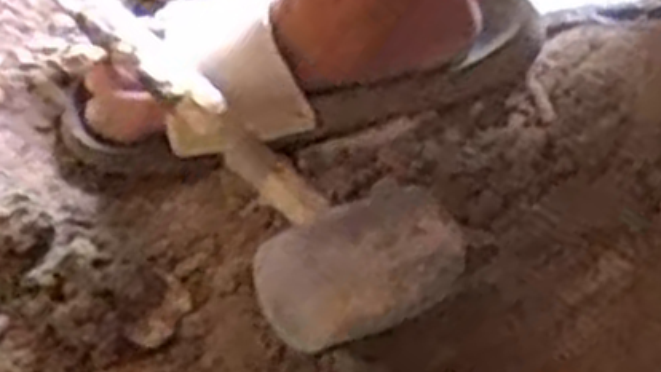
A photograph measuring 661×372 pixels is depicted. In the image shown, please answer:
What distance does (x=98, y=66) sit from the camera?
70.2 cm

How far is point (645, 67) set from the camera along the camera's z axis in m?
0.686

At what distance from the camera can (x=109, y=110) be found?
0.691 meters

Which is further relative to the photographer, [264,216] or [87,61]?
[87,61]

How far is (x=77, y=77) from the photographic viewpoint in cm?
72.0

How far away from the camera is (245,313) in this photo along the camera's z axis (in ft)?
1.971

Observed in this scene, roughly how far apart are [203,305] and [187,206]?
81 mm

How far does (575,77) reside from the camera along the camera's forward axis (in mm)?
694

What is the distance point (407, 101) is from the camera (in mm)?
688

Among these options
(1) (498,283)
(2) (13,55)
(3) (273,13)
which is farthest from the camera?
(2) (13,55)

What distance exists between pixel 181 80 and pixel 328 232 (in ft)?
0.504

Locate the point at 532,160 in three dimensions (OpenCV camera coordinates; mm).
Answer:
(108, -14, 659)

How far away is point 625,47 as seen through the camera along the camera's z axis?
0.701 m

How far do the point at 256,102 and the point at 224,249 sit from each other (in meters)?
0.085

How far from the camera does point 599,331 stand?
0.579 metres

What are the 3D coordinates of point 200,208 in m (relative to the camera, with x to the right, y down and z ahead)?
(-0.072, 0.012, 0.664)

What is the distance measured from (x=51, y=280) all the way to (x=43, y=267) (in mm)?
12

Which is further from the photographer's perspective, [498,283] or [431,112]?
[431,112]

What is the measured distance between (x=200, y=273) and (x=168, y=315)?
33mm

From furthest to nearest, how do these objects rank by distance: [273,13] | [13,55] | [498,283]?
[13,55] > [273,13] > [498,283]

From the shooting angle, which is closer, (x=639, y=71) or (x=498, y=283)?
(x=498, y=283)

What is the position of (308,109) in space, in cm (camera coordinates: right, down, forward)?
(-1.2, -4.3, 67.6)

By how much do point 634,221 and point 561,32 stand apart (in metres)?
0.144
